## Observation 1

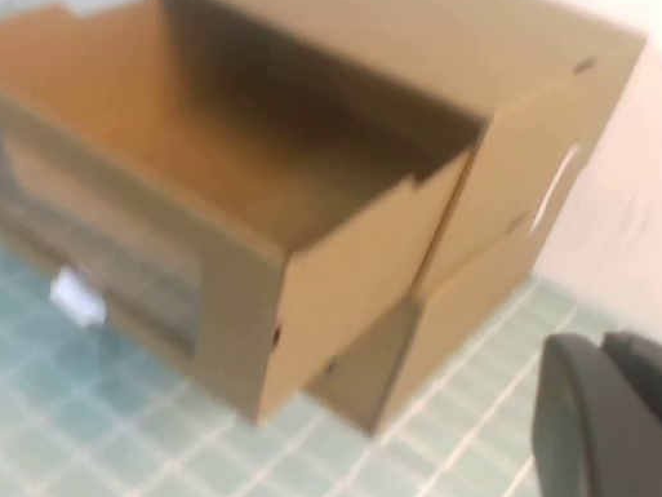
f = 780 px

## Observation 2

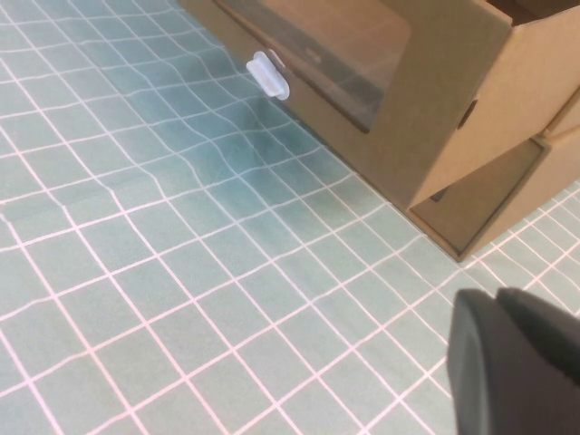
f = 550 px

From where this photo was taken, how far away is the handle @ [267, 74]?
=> It's 36.1 centimeters away.
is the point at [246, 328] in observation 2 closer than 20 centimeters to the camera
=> no
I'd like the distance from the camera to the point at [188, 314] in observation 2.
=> Its depth is about 38.8 centimeters.
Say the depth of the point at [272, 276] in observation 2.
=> About 43.7 centimeters.
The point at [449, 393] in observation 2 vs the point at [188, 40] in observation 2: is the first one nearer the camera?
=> yes
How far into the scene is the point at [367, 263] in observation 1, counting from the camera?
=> Somewhere near 41.7 centimeters.
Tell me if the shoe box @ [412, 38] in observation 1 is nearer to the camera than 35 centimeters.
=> no
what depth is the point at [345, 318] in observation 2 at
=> Close to 43.0 centimeters.
